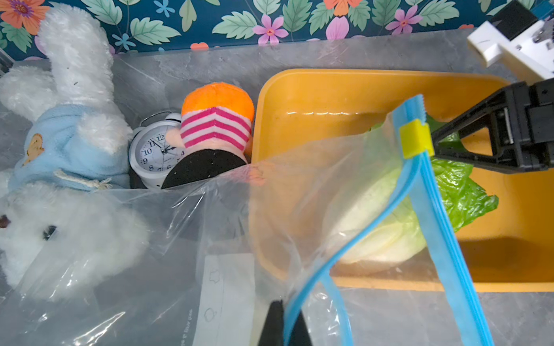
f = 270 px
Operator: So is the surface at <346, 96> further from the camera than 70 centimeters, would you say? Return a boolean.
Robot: False
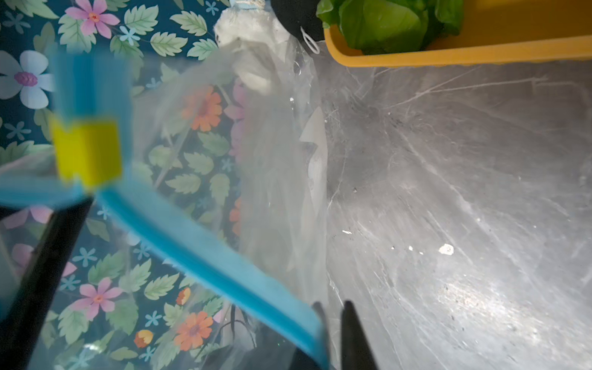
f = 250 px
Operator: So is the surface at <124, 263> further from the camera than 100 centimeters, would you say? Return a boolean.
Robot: False
